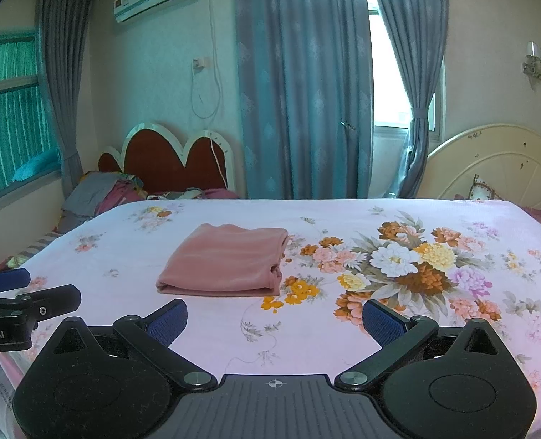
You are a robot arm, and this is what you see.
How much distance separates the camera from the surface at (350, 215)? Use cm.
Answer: 79.0
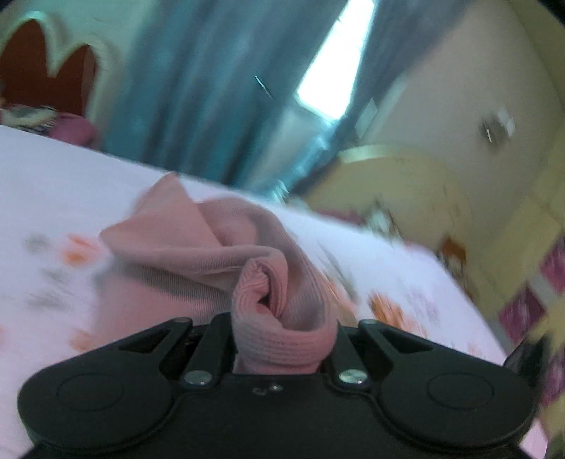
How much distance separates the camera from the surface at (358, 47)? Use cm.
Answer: 100.8
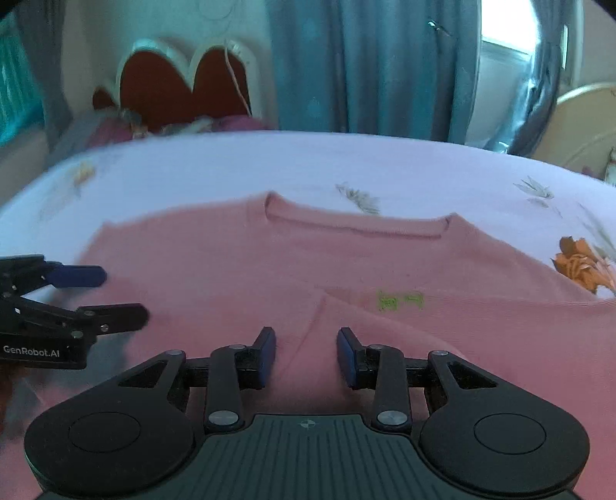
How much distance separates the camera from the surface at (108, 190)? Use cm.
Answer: 36.0
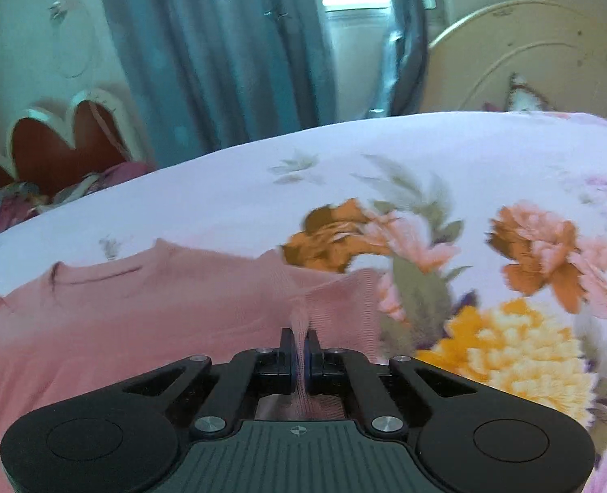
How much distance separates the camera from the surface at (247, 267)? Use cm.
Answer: 21.7
